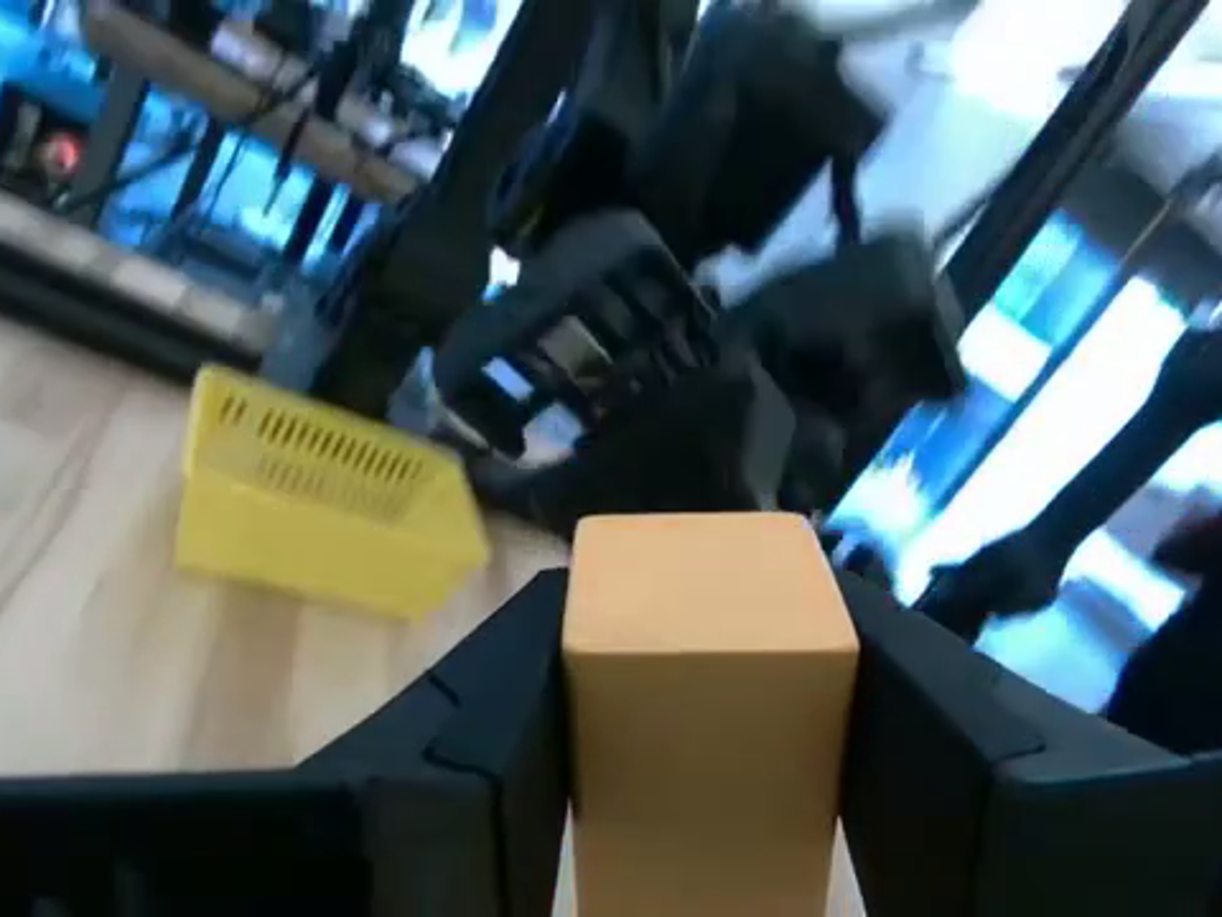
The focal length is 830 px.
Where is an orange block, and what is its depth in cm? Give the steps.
Location: (709, 627)
Endpoints: (574, 715), (846, 715)
Span in the image = 846 - 574 = 272 px
Physical span: about 2.8 cm
Distance from the camera = focal length * physical span / span in the image = 830 * 2.8 / 272 = 8.5 cm
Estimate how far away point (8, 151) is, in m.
2.078
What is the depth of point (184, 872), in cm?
3.7
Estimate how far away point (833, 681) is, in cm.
8.3
